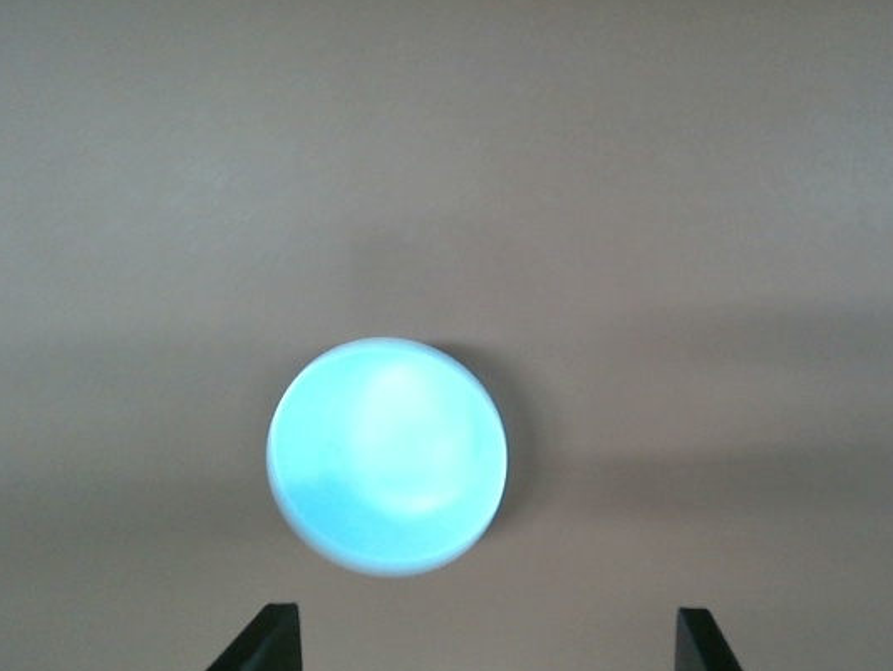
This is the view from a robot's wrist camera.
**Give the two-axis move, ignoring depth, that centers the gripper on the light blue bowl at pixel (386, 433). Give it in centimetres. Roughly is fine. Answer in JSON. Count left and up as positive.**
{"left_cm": 7, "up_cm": 1}

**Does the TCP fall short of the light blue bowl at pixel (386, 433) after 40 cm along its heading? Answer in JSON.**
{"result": false}

